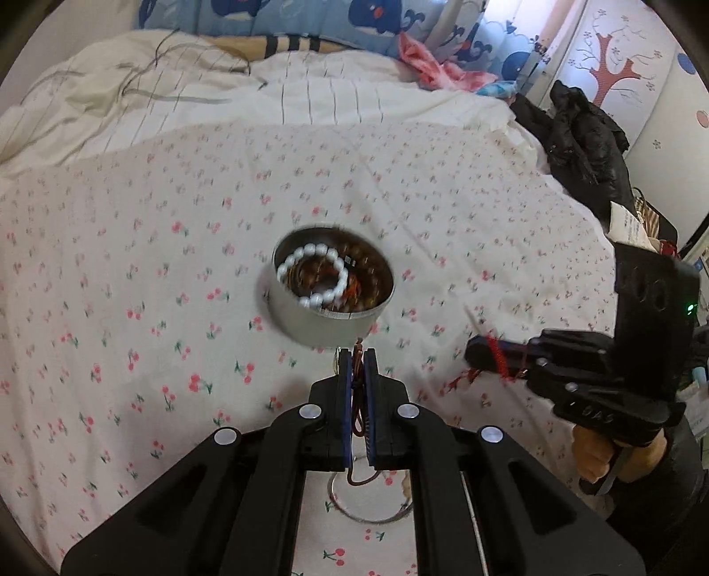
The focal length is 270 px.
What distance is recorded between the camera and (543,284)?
319 millimetres

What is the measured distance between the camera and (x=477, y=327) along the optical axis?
0.246m

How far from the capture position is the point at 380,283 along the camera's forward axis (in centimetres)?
23.6

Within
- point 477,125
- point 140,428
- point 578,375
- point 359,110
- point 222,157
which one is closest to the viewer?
point 578,375

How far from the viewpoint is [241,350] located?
189mm

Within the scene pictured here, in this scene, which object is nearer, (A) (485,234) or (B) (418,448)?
(B) (418,448)

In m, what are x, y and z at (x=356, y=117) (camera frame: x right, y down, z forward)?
(0.009, -0.361, 0.494)

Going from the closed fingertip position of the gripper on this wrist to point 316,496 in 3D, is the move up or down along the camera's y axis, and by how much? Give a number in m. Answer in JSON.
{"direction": "down", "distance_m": 0.106}

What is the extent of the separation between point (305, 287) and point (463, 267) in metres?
0.184

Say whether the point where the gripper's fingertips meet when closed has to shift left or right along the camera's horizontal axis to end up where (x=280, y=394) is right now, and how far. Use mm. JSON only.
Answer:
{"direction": "left", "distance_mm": 51}

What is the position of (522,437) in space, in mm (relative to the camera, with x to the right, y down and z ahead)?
(157, 138, 189)

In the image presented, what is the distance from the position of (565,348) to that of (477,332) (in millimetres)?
105

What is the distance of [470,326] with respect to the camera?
0.816 feet

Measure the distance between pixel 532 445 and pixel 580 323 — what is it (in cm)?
21.7

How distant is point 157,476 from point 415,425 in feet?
0.599

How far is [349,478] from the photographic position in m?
0.154

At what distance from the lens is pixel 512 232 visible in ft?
1.197

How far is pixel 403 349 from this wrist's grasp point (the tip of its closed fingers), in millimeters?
103

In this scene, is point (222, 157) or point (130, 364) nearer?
point (130, 364)

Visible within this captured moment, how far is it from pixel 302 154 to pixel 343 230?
0.606 feet

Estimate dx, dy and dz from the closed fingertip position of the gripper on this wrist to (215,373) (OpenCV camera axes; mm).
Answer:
(-98, 26, 41)

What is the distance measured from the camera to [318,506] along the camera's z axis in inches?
5.56

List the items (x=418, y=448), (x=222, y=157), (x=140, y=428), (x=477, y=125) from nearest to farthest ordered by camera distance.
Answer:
(x=418, y=448) → (x=140, y=428) → (x=222, y=157) → (x=477, y=125)

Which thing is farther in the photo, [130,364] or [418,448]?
[130,364]

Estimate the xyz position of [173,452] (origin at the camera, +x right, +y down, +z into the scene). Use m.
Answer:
(-0.123, 0.112, 0.132)

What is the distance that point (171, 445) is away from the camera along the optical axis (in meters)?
0.135

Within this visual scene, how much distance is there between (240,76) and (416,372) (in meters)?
0.719
